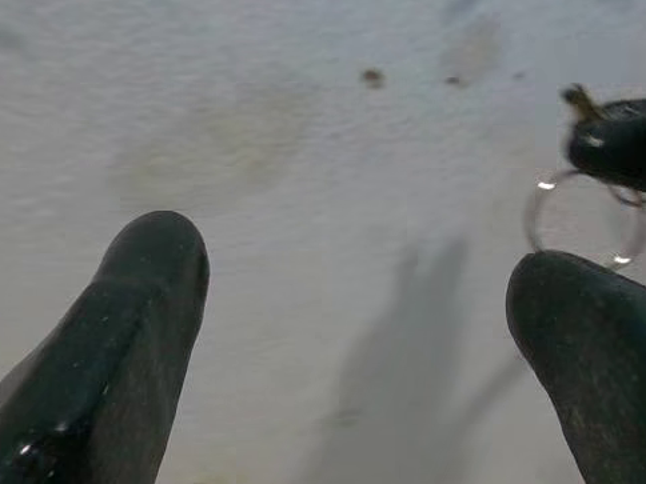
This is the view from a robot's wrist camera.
**Compute the depth of the spot at pixel column 307, row 62 in camera coordinates. Report lengths in centimeters.**
19.3 cm

**Quick check: how far is the spot at pixel column 442, row 387 from the spot at pixel column 418, row 408? Report lengths in centimeters.**
1.9 cm

**Is it the spot at pixel column 622, row 482 or the spot at pixel column 418, row 408 that's closer to the camera?**
The spot at pixel column 622, row 482

**Please report the distance between the lens and the spot at pixel column 211, row 186. Report lengths in centimeters.**
20.9 cm

**Estimate depth: the spot at pixel column 370, row 220. Report lengths in centimeters.**
23.5 cm

**For this image, determine the depth of the spot at pixel column 605, row 420. Report lengths in centimeters.**
7.4 cm

